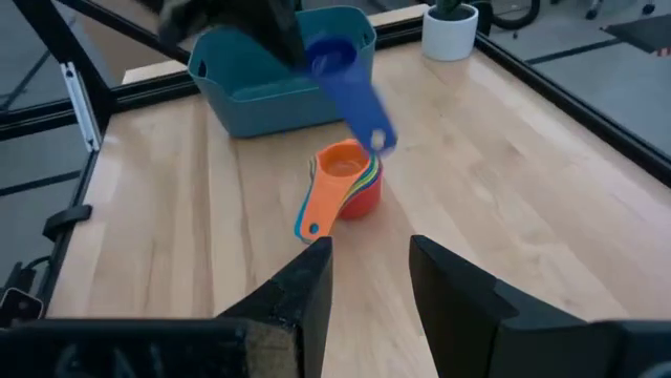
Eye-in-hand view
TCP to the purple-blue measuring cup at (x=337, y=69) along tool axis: 7.8 in
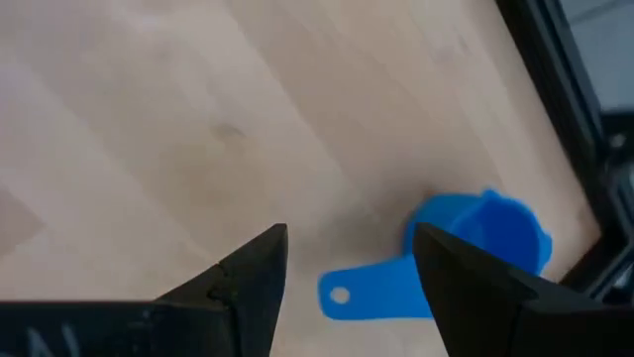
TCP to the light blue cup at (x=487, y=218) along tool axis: 3.7 in
